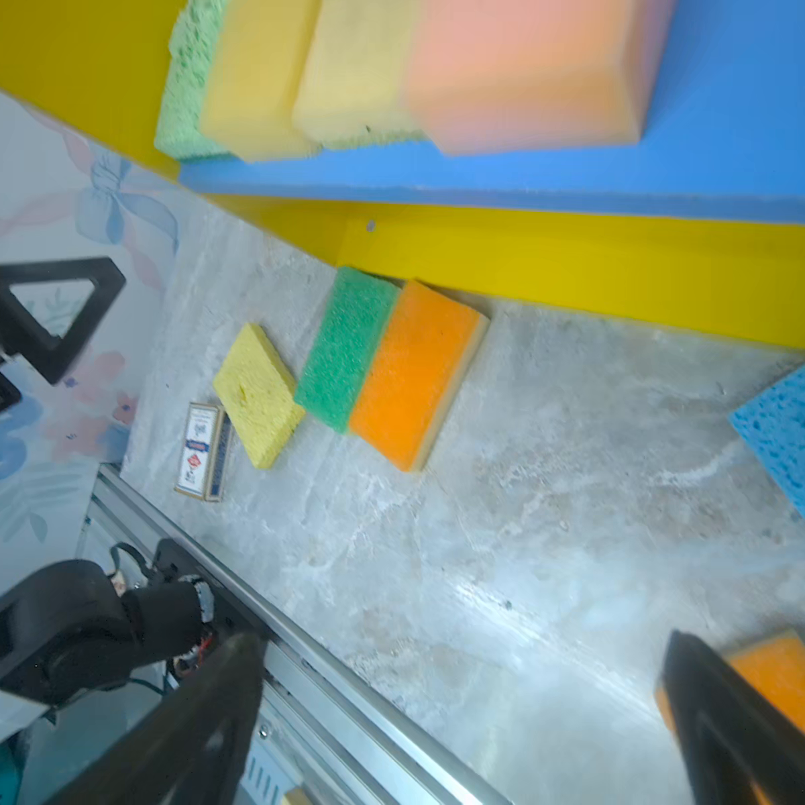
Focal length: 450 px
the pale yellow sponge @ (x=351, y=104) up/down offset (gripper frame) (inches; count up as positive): 4
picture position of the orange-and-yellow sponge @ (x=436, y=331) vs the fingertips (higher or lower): higher
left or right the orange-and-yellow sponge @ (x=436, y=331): left
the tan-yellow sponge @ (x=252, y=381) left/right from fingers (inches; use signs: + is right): -8
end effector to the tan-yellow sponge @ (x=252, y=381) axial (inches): 13
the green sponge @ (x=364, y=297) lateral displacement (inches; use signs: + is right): -3
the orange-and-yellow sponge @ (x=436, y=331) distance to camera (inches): 12
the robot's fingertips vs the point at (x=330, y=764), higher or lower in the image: higher
